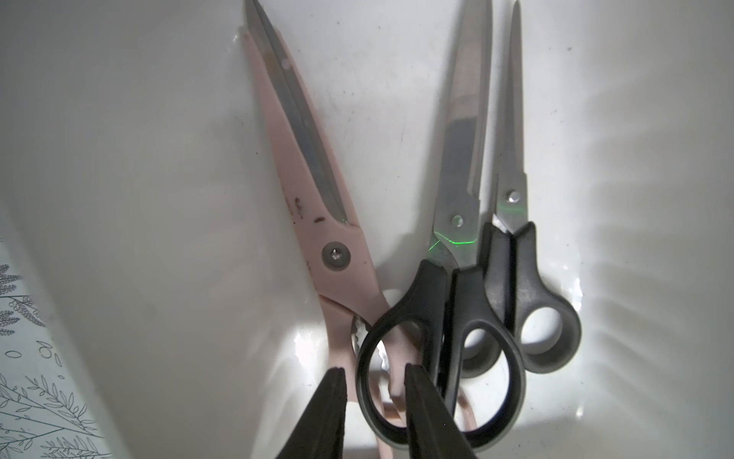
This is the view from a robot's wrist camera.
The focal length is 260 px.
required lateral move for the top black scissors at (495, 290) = right
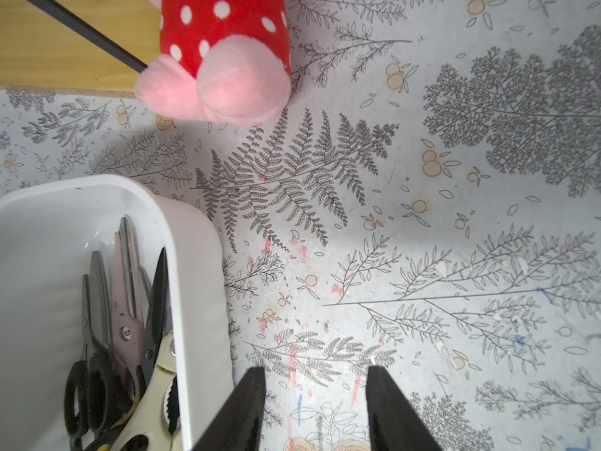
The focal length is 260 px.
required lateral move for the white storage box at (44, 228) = left
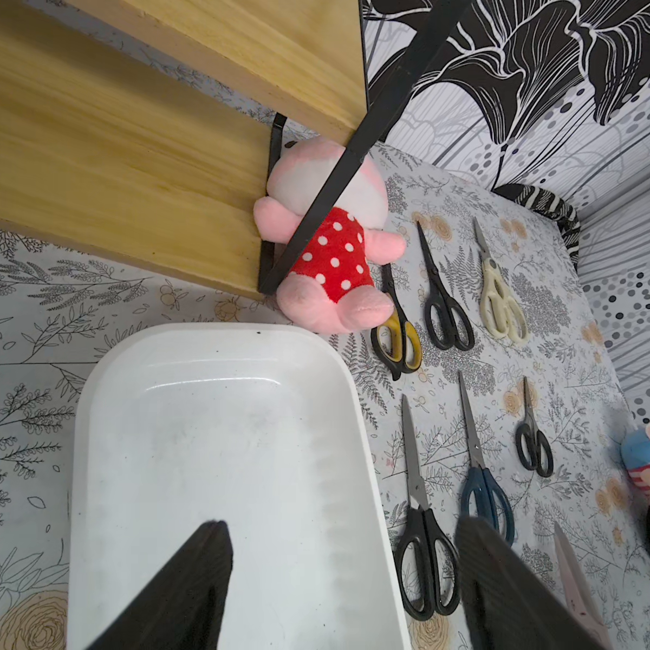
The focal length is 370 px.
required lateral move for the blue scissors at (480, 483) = right
